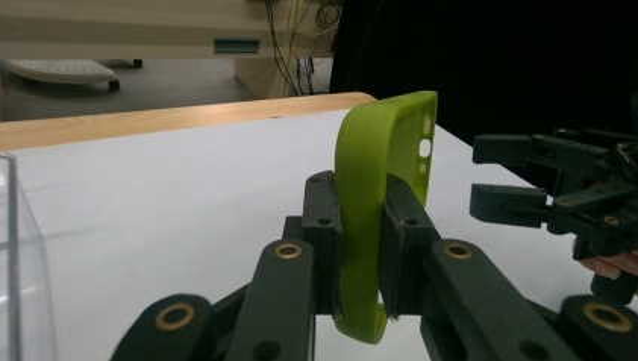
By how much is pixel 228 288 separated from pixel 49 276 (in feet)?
0.398

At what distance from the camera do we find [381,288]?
0.091 metres

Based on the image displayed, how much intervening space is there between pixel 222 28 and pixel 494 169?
1257 millimetres

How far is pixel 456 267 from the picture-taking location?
0.064 metres

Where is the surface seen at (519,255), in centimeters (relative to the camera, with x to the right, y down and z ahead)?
(21.1, 7.9, 34.4)

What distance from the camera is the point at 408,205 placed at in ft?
0.283

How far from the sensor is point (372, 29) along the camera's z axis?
134.0 centimetres

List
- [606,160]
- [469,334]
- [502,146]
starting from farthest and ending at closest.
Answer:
[502,146]
[606,160]
[469,334]

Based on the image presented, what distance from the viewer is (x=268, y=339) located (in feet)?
0.157

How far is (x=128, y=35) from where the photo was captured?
119.9 centimetres

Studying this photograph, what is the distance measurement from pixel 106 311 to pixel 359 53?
1381 millimetres

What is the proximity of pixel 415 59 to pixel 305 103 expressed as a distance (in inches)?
37.14

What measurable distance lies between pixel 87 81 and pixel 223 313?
1881 millimetres

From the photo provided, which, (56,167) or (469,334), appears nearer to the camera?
(469,334)

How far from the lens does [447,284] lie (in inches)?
2.39

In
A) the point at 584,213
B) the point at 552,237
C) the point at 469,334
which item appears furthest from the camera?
the point at 552,237

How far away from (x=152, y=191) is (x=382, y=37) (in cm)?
128.6

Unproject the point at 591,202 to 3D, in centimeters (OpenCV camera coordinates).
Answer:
(14.7, 1.2, 17.5)

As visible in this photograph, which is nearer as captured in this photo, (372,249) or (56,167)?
(372,249)

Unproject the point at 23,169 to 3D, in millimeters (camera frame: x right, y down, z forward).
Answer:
(-271, -10, 300)

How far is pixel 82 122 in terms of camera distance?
0.409 meters

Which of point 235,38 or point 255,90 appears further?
point 255,90

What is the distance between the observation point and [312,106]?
0.577 m
